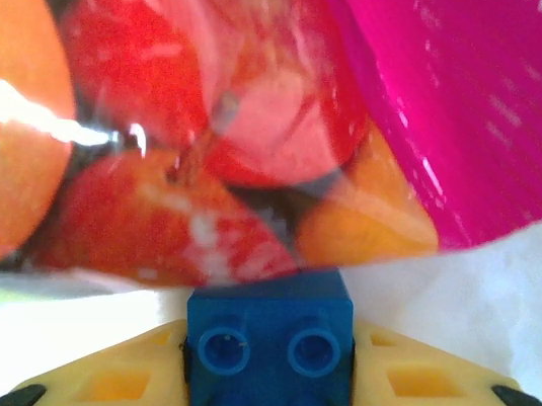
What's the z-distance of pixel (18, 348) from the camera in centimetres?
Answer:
10.1 cm
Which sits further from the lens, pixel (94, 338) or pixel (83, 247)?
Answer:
pixel (94, 338)
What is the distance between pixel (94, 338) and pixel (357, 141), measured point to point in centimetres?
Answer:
8.4 cm
